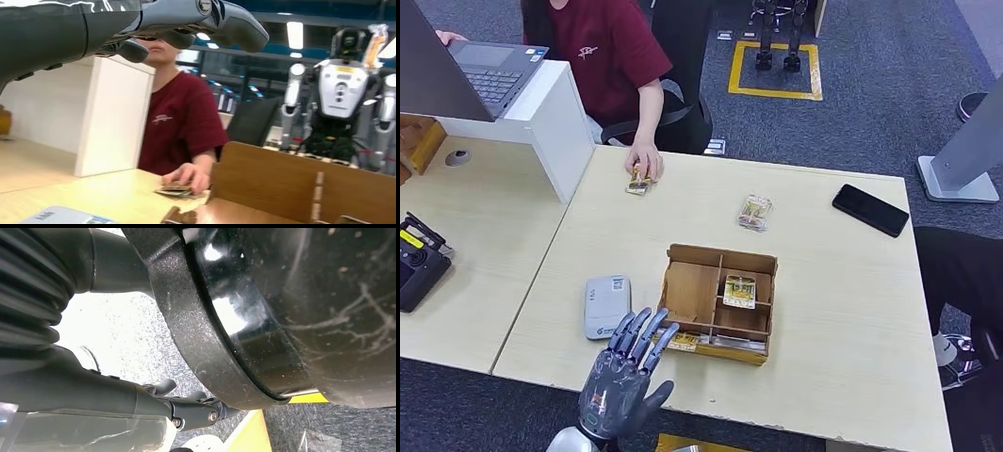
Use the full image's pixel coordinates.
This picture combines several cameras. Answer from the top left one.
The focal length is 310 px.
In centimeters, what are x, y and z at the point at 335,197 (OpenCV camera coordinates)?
(12.2, 7.6, 28.2)

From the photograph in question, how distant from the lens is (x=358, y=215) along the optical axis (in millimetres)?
275

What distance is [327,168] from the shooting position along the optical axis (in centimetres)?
28.7

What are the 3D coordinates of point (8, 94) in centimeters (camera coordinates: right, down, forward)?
(-54.6, -5.1, 87.3)

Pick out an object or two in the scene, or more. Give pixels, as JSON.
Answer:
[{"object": "card", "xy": [175, 192]}]

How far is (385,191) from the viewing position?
26.9 cm

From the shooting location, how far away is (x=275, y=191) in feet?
0.98

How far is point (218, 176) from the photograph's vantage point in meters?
0.32

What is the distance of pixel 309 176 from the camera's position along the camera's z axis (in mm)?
290

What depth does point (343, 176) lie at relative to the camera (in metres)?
0.28

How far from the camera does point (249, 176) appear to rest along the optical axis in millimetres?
308
